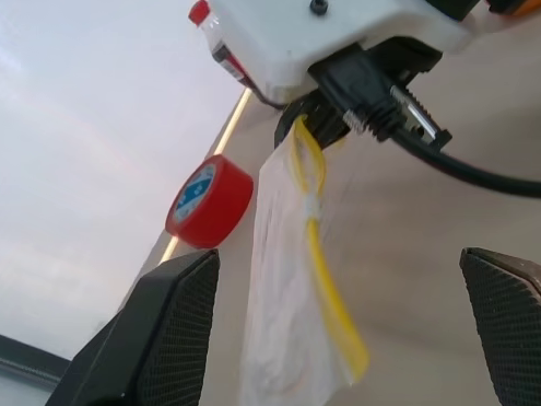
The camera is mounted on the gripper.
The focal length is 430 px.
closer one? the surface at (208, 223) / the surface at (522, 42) The surface at (522, 42)
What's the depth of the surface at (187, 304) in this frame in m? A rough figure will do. Approx. 0.08m
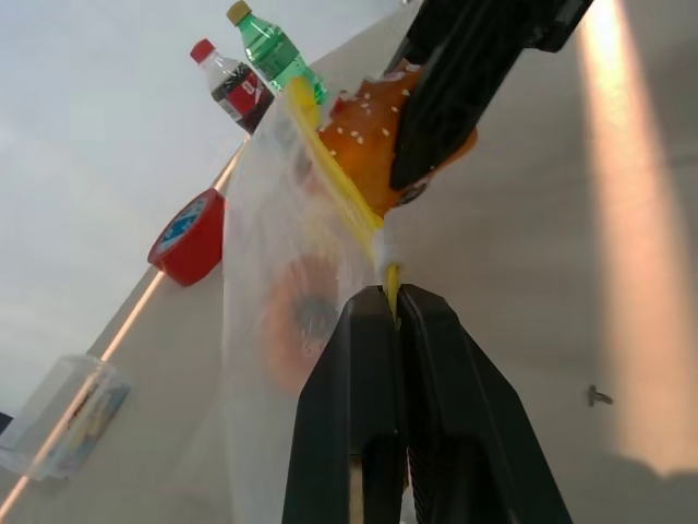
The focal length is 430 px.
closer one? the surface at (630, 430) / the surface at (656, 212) The surface at (630, 430)
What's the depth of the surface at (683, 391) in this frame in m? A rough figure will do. Approx. 0.12m
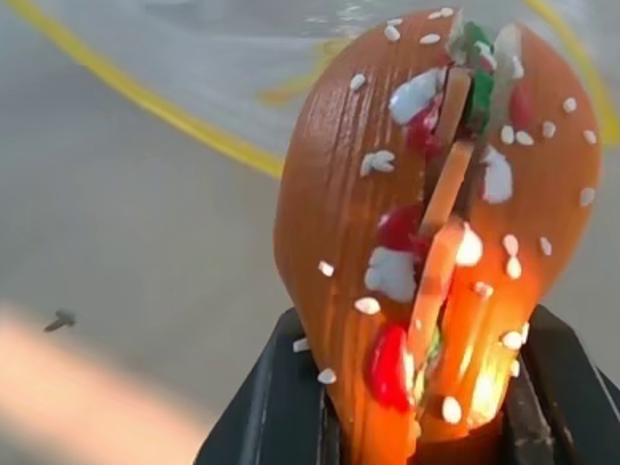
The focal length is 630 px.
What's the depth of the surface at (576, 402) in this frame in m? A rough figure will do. Approx. 0.06m
